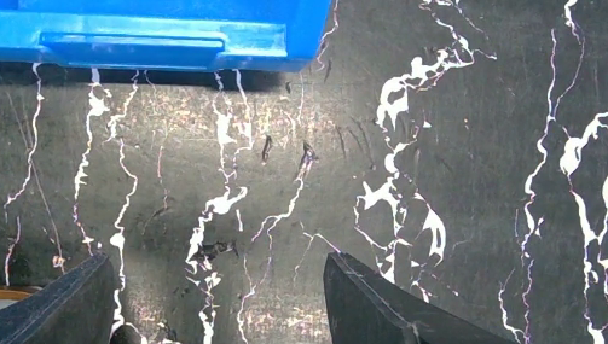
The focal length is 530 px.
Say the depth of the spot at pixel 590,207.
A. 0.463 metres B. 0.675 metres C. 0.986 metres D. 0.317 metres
D.
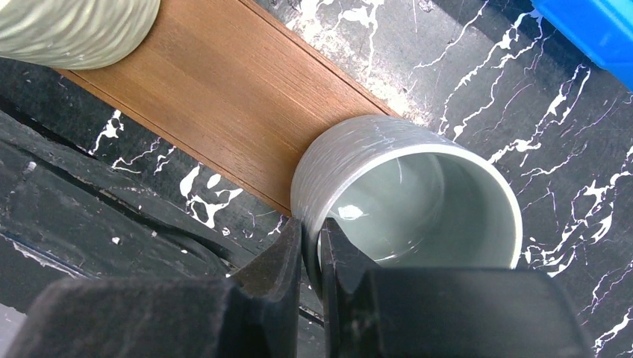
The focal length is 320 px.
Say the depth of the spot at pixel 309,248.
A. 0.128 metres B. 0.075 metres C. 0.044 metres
A.
